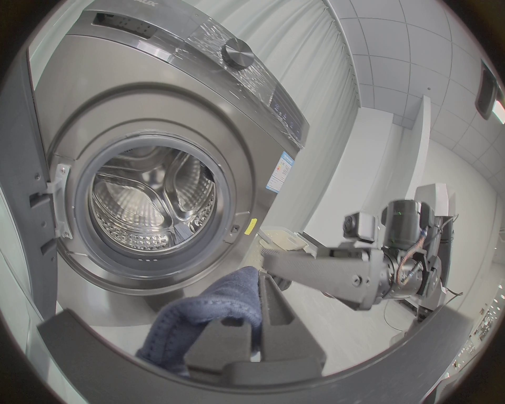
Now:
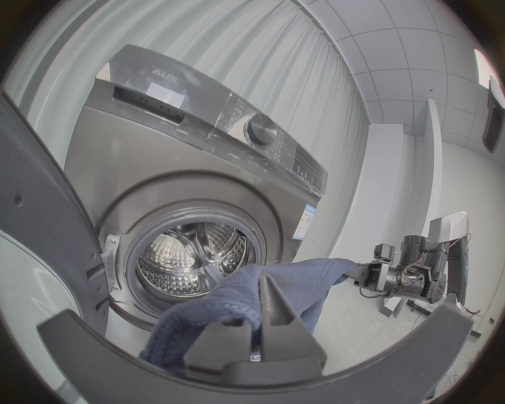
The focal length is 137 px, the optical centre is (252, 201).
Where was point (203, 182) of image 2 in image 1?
[165, 99]
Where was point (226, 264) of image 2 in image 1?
[197, 223]
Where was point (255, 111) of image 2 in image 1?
[232, 37]
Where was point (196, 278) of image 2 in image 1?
[164, 238]
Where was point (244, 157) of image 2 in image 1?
[215, 78]
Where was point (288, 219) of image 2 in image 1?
[262, 163]
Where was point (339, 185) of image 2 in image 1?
[321, 159]
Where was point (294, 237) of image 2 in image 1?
[268, 186]
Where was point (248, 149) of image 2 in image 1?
[220, 70]
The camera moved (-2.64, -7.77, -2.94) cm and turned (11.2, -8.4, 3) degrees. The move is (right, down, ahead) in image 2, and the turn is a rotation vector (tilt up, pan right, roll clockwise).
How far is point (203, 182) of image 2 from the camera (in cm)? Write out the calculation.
In image 1: (165, 99)
Lens distortion: too large to triangulate
Depth by eye ≈ 22.4 cm
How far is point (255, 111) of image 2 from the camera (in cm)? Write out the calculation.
In image 1: (232, 37)
Lens distortion: too large to triangulate
Depth by eye ≈ 22.9 cm
